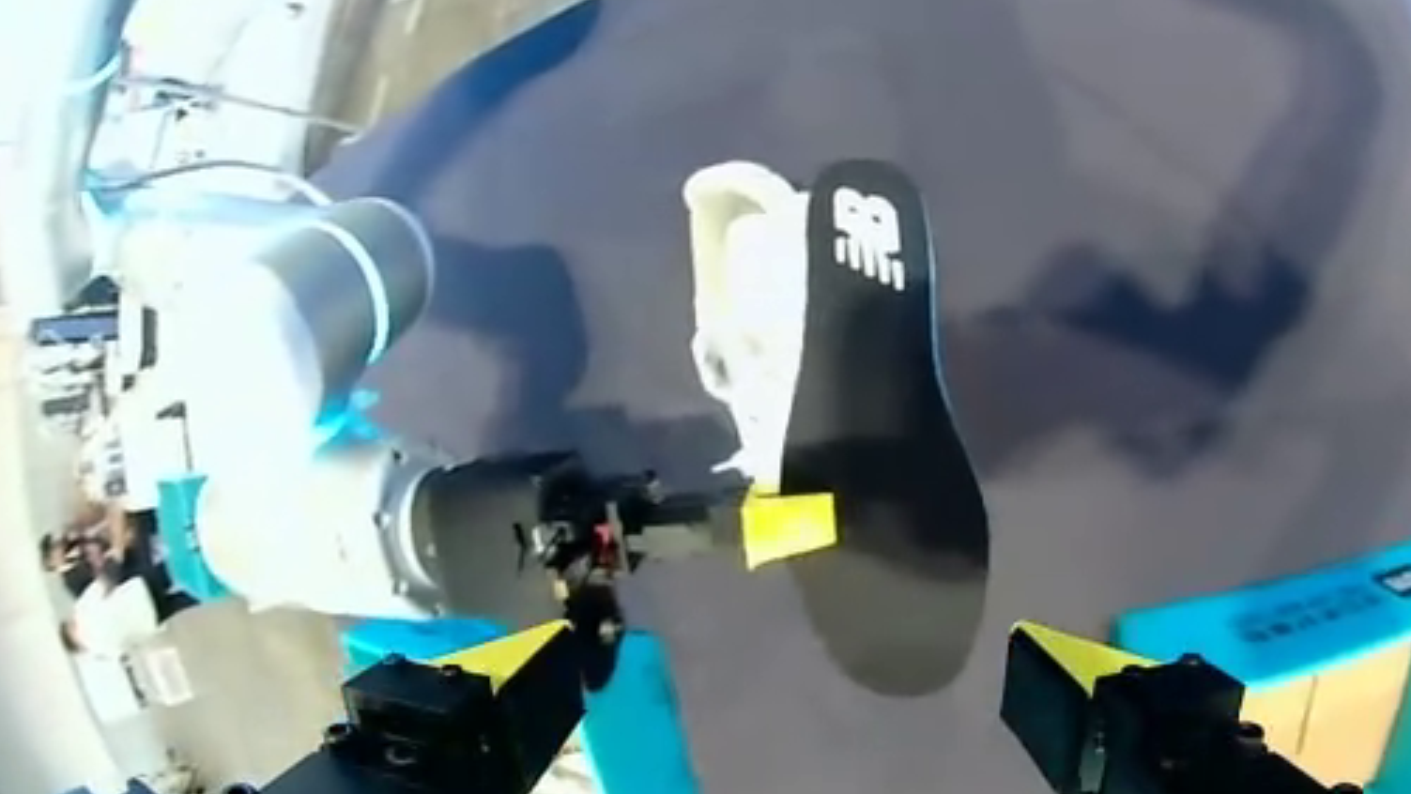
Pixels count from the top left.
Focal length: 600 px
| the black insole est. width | 69 mm |
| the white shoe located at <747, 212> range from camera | 373 mm |
